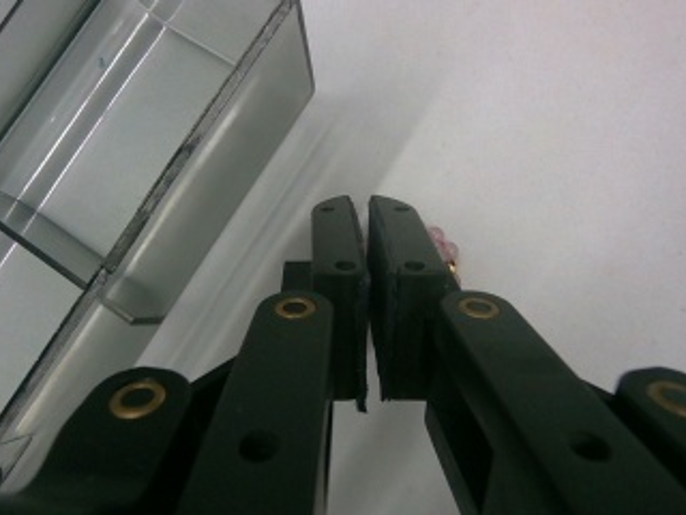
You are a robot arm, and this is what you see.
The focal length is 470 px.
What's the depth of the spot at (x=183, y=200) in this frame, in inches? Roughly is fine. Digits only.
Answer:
3
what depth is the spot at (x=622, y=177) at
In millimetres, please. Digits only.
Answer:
111
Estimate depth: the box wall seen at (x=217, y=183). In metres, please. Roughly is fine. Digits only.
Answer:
0.09
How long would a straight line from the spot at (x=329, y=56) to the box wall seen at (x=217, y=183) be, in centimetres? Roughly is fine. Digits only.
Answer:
5
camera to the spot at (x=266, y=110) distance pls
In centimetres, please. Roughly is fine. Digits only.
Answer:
9
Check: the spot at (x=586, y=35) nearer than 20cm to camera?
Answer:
yes
